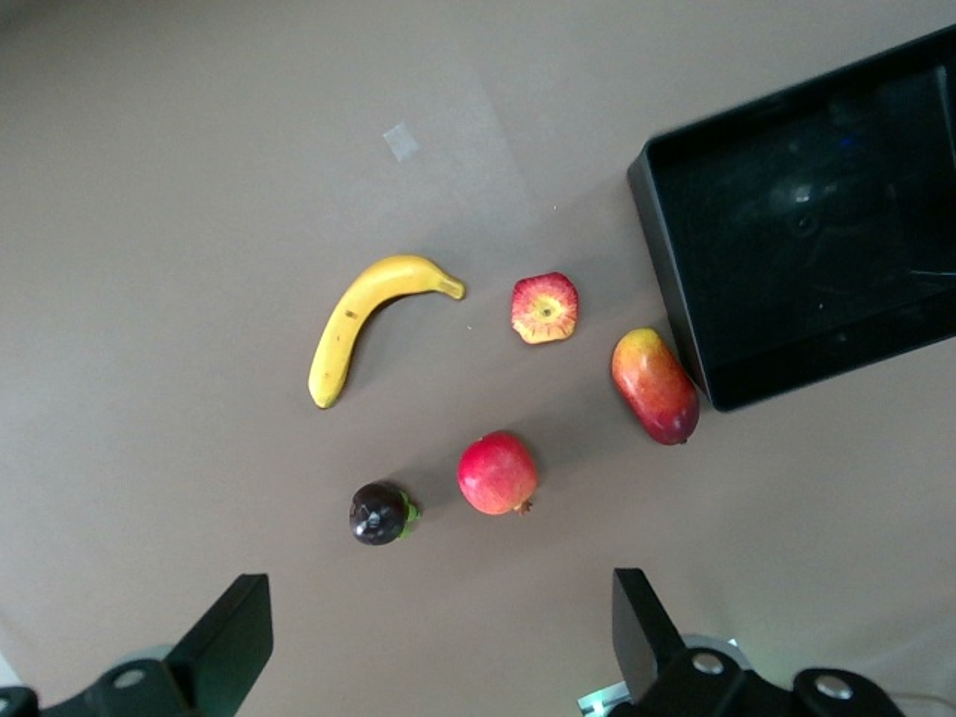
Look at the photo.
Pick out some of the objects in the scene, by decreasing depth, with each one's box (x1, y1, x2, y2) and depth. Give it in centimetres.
black plastic bin: [627, 25, 956, 411], 56.3 cm
red apple: [457, 432, 538, 515], 54.9 cm
red apple: [611, 327, 699, 445], 54.6 cm
yellow banana: [308, 255, 465, 409], 54.2 cm
red apple: [511, 272, 578, 344], 52.4 cm

